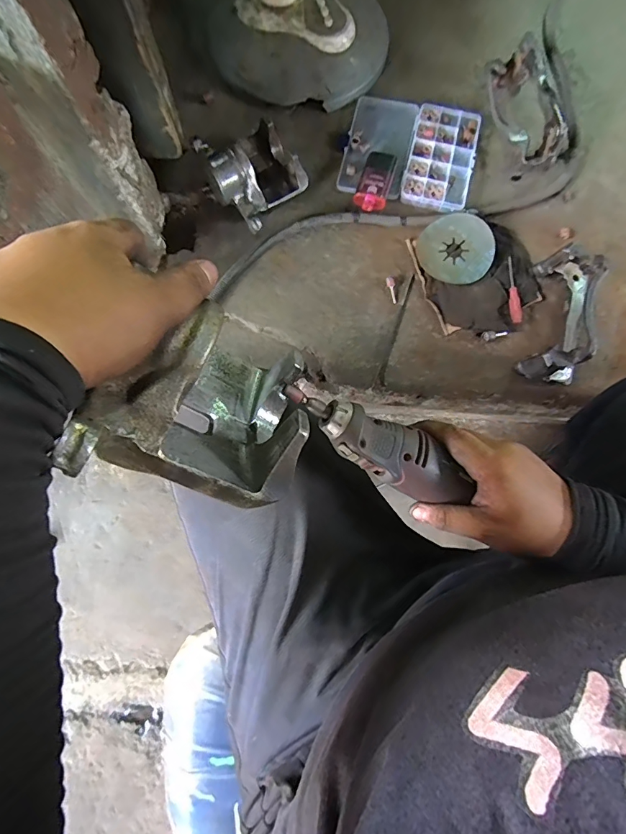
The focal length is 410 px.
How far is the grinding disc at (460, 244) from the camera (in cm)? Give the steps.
Opposite edges: (414, 248), (496, 248)
Actual span across the view: about 12.0 cm
Span in the image = 496 - 414 = 82 px
Distance = focal length * actual span / span in the image = 410 * 12.0 / 82 = 60.0 cm
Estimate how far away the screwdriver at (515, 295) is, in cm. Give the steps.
Opposite edges: (509, 255), (517, 325)
Actual span across the view: about 10.3 cm
Span in the image = sqrt((517 - 509)^2 + (325 - 255)^2) = 70 px
Distance = focal length * actual span / span in the image = 410 * 10.3 / 70 = 60.3 cm
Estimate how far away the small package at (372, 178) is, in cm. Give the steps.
Opposite edges: (382, 152), (366, 212)
Actual span across the view: about 9.4 cm
Span in the image = sqrt((382 - 366)^2 + (212 - 152)^2) = 62 px
Distance = focal length * actual span / span in the image = 410 * 9.4 / 62 = 62.2 cm
